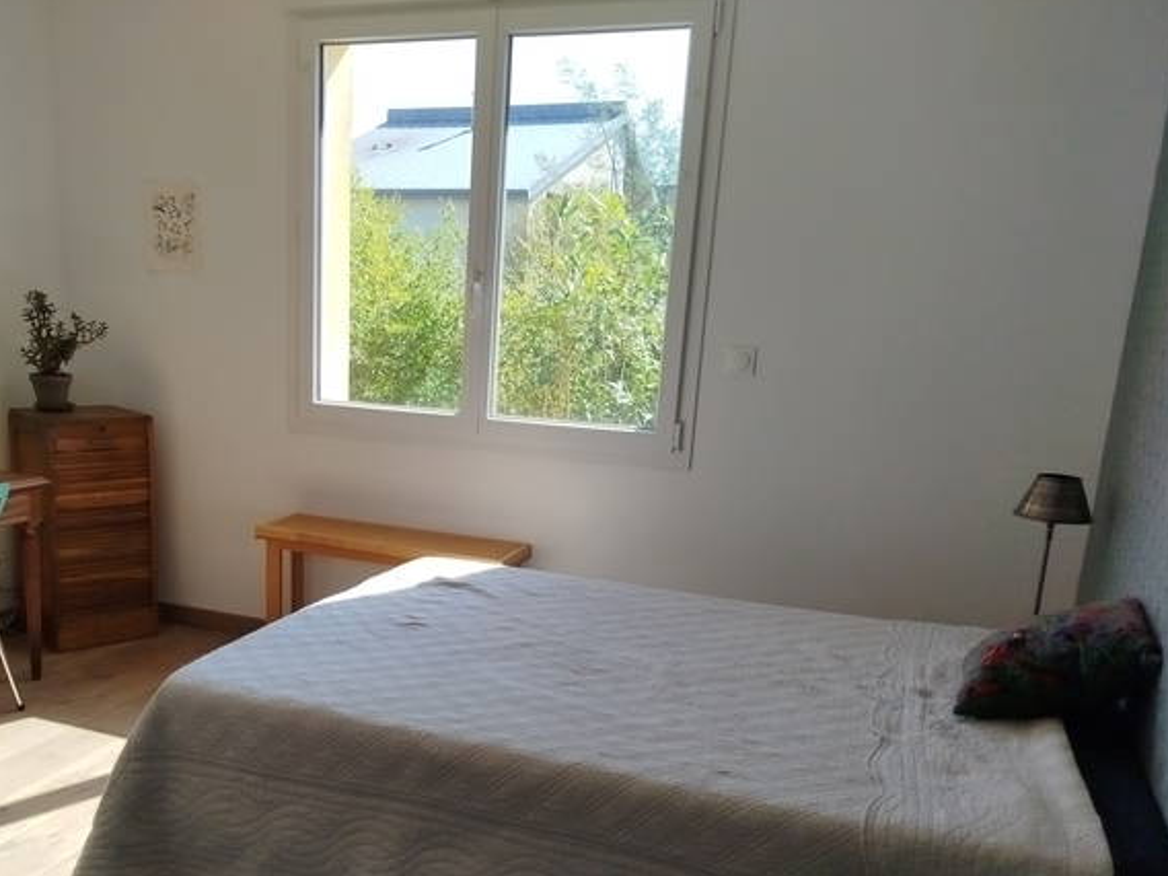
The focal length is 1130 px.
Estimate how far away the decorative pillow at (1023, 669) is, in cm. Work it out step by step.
Endpoints: (962, 669), (1076, 669)
Real span ≈ 27.3 cm
Span in the image = 1076 − 962 = 114 px
Distance = focal length × real span ÷ span in the image = 1130 × 27.3 ÷ 114 = 270.6 cm
